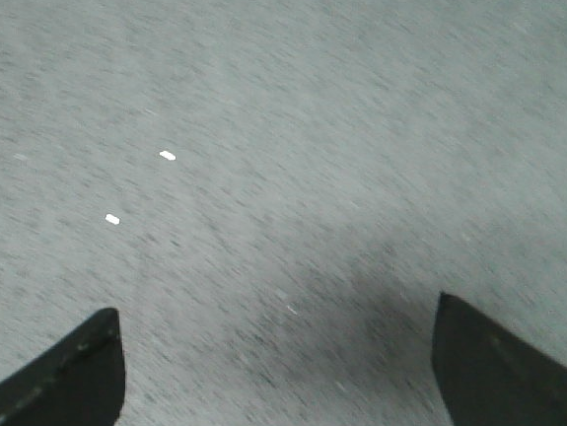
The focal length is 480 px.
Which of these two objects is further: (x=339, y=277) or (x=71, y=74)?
(x=71, y=74)

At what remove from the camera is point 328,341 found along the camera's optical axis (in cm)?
29.6

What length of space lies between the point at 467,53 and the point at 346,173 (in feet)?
0.460

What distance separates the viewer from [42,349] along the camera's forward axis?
288 mm

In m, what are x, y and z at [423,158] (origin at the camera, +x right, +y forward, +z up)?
(0.097, 0.342, 0.038)

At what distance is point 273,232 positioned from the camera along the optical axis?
0.319 m

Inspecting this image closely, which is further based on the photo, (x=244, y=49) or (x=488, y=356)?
(x=244, y=49)

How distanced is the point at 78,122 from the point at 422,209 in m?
0.248

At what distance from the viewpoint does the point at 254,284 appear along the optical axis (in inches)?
12.06

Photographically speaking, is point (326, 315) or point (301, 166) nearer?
point (326, 315)

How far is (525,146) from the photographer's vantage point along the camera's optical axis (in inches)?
13.70

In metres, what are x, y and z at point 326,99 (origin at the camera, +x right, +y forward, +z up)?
(0.032, 0.357, 0.084)

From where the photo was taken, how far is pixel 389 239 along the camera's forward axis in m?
0.320

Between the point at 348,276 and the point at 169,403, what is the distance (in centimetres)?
13.1

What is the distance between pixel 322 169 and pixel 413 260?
8.6 centimetres

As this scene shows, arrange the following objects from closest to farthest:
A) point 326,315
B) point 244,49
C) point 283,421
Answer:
point 283,421 → point 326,315 → point 244,49

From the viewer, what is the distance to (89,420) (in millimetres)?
94

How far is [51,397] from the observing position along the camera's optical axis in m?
0.080

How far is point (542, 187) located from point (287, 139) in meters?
0.176

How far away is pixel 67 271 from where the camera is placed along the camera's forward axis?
1.001 feet

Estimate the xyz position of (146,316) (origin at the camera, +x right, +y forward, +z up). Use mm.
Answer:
(-84, 297, -63)

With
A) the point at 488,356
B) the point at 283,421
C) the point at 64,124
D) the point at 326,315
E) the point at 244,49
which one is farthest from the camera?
the point at 244,49

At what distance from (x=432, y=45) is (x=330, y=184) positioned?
143 millimetres
